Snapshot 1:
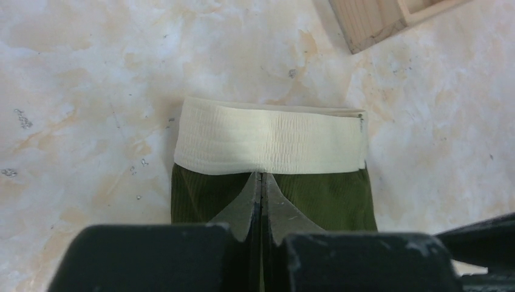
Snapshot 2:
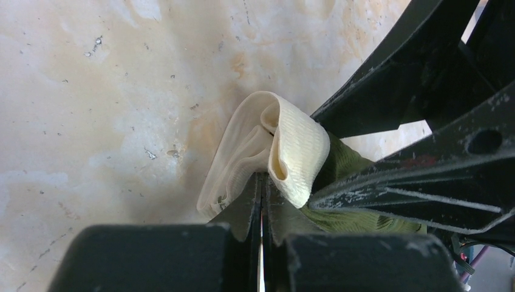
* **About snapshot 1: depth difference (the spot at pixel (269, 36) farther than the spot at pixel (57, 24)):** 0.047 metres
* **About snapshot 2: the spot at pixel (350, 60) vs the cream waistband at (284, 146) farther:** The spot at pixel (350, 60)
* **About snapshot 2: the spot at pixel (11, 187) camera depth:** 0.094 metres
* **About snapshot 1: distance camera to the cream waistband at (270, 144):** 0.148 metres
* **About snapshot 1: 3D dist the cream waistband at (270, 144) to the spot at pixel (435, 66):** 0.205 metres
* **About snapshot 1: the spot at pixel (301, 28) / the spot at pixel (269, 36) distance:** 0.028 metres
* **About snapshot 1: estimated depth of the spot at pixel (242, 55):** 0.172 metres
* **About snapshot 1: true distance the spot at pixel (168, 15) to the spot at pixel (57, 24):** 0.056 metres
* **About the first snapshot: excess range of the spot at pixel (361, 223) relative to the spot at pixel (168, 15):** 0.034 metres
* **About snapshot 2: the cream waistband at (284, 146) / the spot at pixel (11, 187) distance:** 0.105 metres
